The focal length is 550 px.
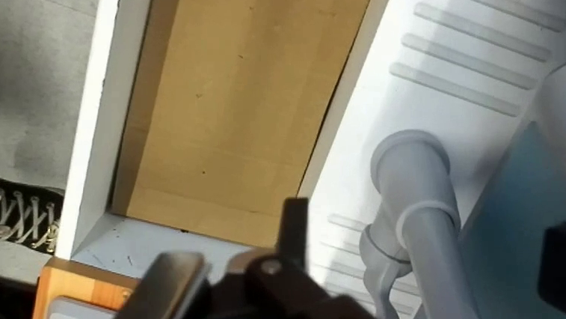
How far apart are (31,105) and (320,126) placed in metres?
0.72

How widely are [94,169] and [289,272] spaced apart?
324mm

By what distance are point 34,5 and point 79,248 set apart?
635 mm

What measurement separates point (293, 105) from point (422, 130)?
0.434 ft

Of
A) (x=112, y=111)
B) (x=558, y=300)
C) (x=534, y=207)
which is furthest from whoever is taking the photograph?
(x=112, y=111)

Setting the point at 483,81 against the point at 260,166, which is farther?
the point at 260,166

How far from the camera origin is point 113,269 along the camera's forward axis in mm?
425

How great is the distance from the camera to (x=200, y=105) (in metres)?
0.44

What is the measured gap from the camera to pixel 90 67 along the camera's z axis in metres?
0.36

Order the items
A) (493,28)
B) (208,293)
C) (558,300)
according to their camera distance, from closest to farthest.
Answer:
(208,293), (558,300), (493,28)

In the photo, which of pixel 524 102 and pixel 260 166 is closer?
pixel 524 102

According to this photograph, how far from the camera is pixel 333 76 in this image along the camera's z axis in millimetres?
432

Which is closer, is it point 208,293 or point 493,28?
point 208,293

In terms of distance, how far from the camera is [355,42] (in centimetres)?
41.4

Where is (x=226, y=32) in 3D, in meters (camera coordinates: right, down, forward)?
(-0.041, -0.095, 0.418)

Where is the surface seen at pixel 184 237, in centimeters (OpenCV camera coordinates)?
(-8.4, 6.7, 48.1)

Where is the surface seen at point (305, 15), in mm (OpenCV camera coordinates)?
(17, -108, 413)

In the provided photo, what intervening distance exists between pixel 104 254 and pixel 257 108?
16.3 cm

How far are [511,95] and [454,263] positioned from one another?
0.437ft

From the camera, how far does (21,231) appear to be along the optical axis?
0.81 m

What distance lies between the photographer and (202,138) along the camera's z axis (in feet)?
1.49

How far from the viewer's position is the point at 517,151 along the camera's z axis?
10.67 inches

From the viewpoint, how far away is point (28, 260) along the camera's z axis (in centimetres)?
112.9
